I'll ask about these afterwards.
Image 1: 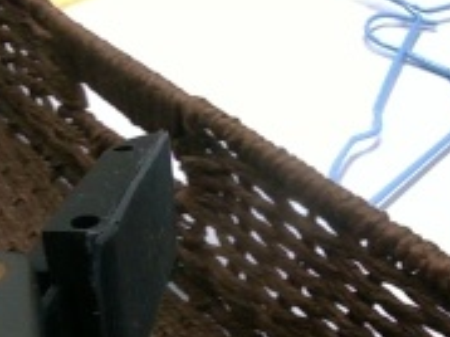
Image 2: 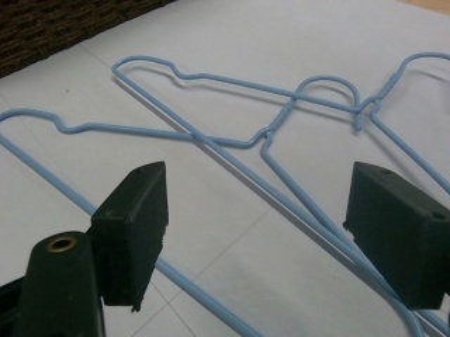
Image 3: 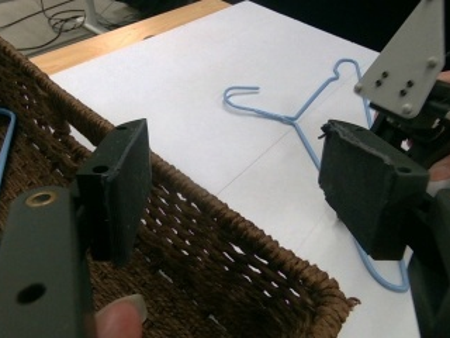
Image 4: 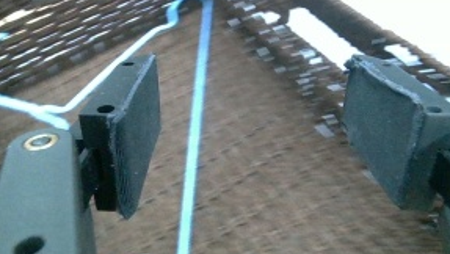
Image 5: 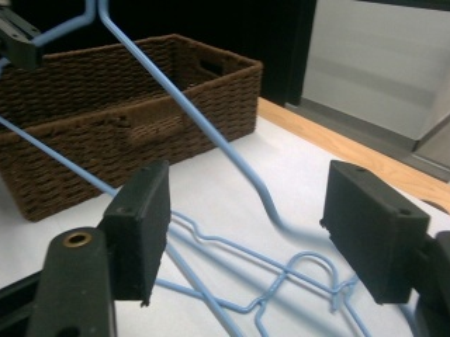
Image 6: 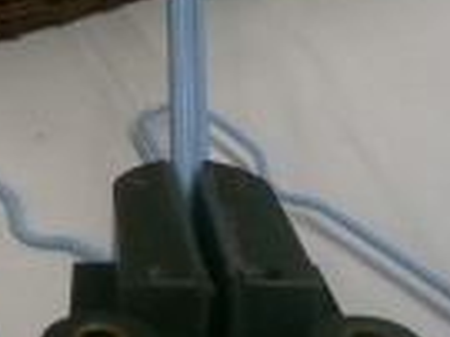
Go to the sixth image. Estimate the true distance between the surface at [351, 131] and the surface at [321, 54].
around 5.2 centimeters
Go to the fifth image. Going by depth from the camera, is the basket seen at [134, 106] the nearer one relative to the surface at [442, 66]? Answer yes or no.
yes
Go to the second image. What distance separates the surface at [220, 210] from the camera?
around 19.1 centimeters
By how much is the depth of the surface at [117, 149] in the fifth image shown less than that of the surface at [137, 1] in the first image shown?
8.1 centimeters
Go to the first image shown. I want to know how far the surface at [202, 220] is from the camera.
around 21.6 centimeters
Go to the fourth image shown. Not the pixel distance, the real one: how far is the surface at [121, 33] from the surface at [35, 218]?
around 33.5 centimeters
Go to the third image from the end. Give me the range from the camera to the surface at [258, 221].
around 25.0 centimeters
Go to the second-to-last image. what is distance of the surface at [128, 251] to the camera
around 6.9 centimeters
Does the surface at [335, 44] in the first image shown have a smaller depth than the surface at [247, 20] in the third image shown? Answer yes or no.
yes
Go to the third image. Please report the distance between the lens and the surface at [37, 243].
around 6.0 centimeters
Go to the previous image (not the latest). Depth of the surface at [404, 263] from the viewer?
around 7.2 centimeters
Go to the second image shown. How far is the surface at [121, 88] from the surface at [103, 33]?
around 11.2 centimeters
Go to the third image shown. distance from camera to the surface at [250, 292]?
around 16.8 centimeters
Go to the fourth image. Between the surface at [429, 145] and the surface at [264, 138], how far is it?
around 21.0 centimeters
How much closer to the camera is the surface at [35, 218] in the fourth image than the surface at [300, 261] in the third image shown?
7.9 centimeters
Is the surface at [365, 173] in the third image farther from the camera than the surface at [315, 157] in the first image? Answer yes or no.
no
